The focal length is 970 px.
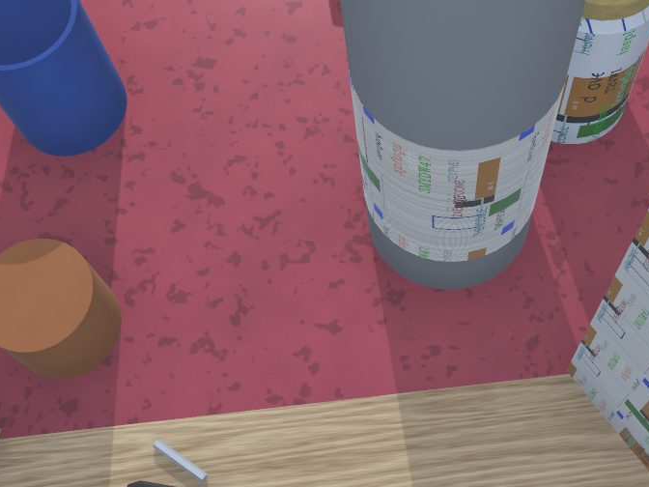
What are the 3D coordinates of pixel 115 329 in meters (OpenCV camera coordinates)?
(-0.110, 0.046, 0.515)

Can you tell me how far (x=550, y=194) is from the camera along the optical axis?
1.740 ft

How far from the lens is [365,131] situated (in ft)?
1.327

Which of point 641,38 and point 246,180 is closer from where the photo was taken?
point 641,38

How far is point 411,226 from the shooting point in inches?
17.76

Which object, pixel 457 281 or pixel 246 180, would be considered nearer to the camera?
pixel 457 281

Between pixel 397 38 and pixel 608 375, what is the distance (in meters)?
0.205

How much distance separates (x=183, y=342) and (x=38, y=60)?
0.161 m

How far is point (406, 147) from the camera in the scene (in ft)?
1.253

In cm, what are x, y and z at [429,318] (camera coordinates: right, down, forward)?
(5.5, 3.9, 51.0)

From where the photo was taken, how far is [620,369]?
1.383 feet

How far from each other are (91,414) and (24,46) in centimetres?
21.5

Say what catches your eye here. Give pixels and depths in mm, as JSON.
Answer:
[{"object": "cylinder", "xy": [47, 308], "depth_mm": 478}]

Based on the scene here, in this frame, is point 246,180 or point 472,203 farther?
point 246,180

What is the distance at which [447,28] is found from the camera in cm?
30.2

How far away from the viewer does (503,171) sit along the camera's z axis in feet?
1.301

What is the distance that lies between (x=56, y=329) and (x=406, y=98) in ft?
0.731

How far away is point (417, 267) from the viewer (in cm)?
49.5
